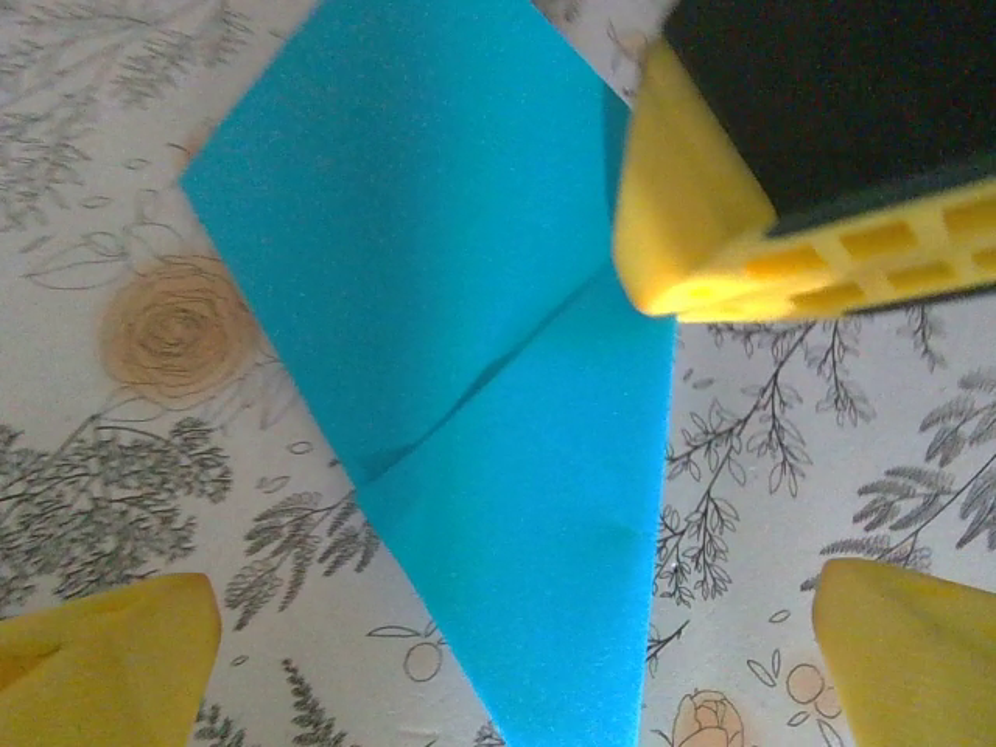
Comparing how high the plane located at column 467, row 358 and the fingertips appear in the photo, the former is higher.
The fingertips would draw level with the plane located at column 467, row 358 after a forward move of 50 millimeters.
